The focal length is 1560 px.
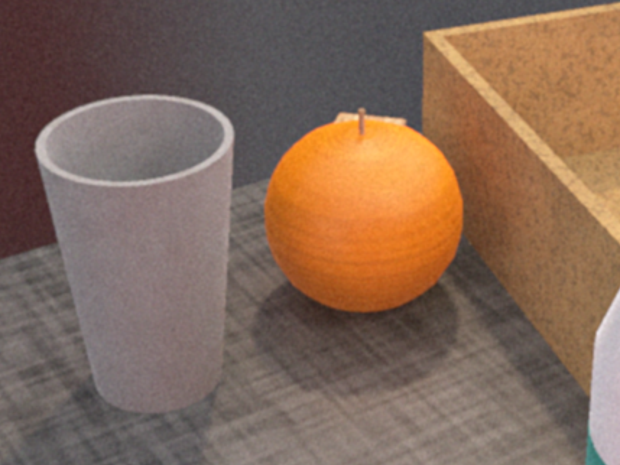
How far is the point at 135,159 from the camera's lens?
0.582 meters

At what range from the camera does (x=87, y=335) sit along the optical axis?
1.872 feet

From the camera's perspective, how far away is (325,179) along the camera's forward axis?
590 millimetres

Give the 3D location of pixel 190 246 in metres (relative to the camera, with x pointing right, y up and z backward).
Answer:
(-0.041, -0.005, -0.540)

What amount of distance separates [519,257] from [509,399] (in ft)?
0.221

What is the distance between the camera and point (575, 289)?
56.9cm

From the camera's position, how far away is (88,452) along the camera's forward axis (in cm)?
55.9

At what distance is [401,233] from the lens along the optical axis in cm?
58.7

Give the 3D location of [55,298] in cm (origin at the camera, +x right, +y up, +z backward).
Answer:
(-10.4, -2.7, -64.6)

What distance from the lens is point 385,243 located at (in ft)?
1.925

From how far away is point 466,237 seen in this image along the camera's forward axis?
0.676 meters

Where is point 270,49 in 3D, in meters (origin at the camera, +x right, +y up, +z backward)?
(-0.025, 0.118, -1.003)

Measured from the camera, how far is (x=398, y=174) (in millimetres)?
590
